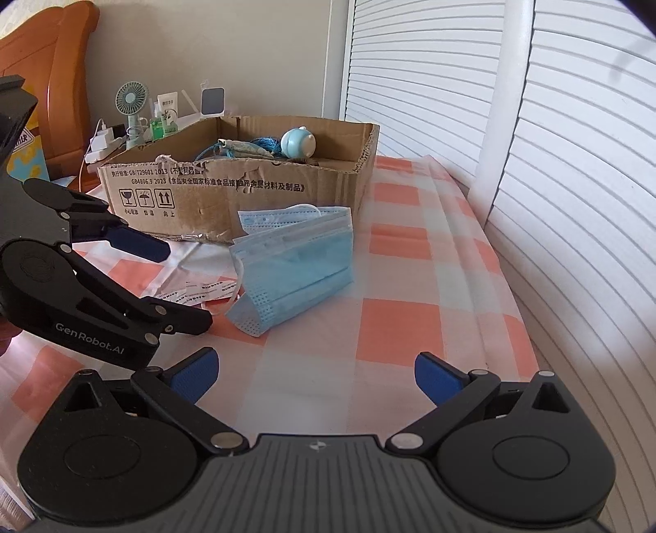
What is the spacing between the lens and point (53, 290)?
0.092 m

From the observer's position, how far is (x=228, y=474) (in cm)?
4.5

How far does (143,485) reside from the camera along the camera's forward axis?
0.037 meters

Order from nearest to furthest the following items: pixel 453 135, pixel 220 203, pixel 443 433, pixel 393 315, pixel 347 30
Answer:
pixel 443 433 → pixel 393 315 → pixel 220 203 → pixel 453 135 → pixel 347 30

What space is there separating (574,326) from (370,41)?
0.837 meters

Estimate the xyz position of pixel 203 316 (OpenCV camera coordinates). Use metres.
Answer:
(-0.068, 0.021, 0.176)

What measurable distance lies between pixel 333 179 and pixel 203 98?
69.9 centimetres

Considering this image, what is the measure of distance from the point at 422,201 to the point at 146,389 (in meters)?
0.353

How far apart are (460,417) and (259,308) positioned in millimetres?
137

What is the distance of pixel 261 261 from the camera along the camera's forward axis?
187 millimetres

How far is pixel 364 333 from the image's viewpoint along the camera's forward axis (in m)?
0.189

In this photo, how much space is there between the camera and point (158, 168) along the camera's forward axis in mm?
219

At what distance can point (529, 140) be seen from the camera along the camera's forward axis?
0.855 ft

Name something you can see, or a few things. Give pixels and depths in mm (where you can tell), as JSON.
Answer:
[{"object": "wooden headboard", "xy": [61, 61]}, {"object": "phone stand", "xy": [213, 100], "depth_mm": 674}, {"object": "cardboard box", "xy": [213, 192], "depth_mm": 224}, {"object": "blue face mask", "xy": [295, 262], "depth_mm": 197}, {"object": "small fan", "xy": [131, 98], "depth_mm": 624}]

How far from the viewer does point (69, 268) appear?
0.109 metres

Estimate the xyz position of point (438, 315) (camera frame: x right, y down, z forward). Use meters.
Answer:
(0.086, 0.024, 0.201)

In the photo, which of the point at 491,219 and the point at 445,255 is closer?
the point at 445,255

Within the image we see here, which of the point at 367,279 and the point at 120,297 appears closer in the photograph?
the point at 120,297
